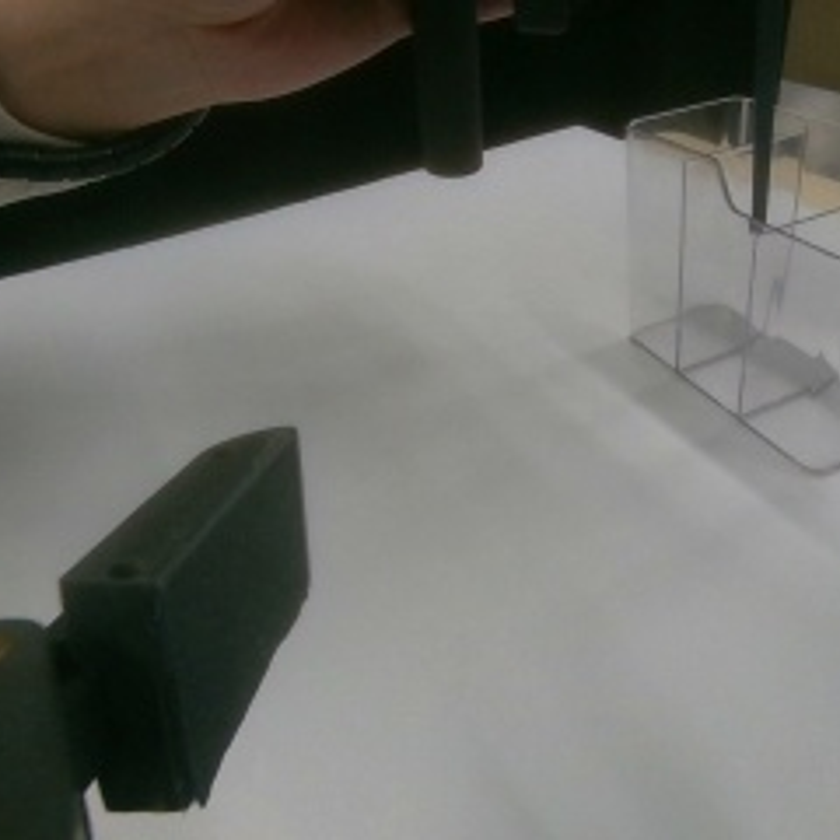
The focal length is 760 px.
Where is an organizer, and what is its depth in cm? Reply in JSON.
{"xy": [792, 306], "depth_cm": 25.4}
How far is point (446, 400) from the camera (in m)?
0.335
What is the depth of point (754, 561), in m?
0.247
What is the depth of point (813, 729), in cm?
19.9
